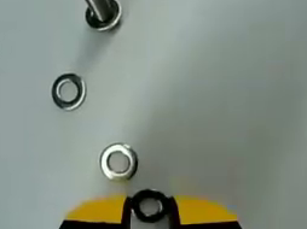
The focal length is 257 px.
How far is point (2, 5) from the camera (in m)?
0.147
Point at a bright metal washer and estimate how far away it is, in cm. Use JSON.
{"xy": [120, 159], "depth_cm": 12.9}
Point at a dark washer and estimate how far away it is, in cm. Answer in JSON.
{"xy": [148, 207], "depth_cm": 12.4}
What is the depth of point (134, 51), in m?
0.137
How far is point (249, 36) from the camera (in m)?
0.135
